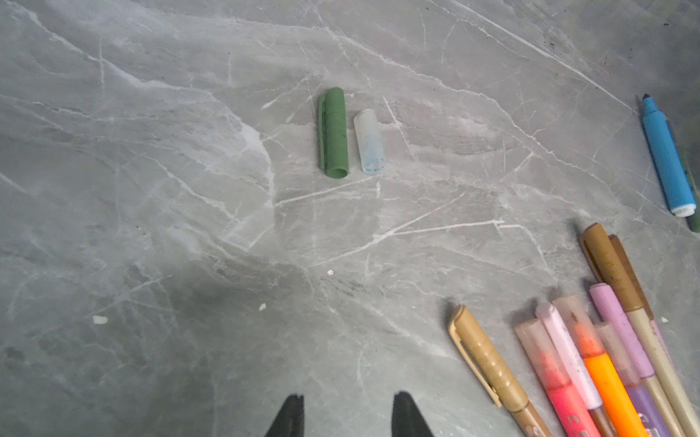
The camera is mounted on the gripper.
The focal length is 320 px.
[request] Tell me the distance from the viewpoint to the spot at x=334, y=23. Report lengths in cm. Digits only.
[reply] 24.8
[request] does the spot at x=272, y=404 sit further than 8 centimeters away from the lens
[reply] Yes
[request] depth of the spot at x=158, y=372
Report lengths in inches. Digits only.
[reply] 5.5
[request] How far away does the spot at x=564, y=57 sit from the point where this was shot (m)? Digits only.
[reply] 0.320
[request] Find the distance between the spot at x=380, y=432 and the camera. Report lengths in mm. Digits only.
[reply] 157
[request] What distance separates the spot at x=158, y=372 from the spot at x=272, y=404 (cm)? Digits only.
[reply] 5.3
